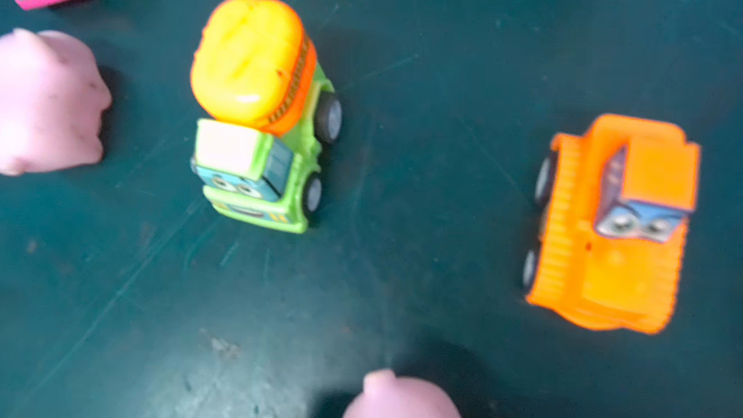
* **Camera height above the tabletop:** 108 mm
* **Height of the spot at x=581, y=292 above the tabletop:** 22 mm
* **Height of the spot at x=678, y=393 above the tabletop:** 0 mm
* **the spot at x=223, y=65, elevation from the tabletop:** 36 mm
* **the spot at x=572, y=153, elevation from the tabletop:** 18 mm
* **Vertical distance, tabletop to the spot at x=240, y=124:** 30 mm
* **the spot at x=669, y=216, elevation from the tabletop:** 31 mm
